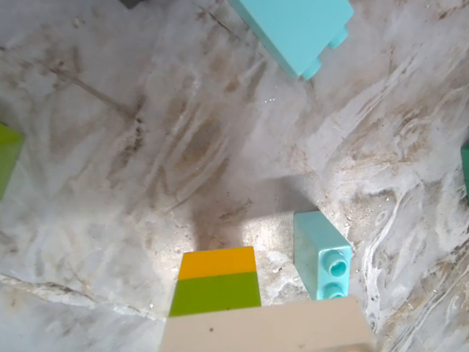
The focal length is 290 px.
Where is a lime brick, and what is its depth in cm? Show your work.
Location: (216, 295)
Edges: (173, 298), (258, 288)
Size in the image = √((258 − 173)² + (298 − 288)²) = 86 px
True size ≈ 3.0 cm
Distance = focal length × true size / size in the image = 290 × 3.0 / 86 = 10.1 cm
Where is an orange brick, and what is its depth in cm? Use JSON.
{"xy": [218, 262], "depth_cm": 12.1}
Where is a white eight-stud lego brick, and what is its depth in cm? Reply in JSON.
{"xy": [259, 349], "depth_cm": 8.3}
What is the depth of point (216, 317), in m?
0.09
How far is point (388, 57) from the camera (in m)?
0.14
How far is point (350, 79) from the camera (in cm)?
13.9
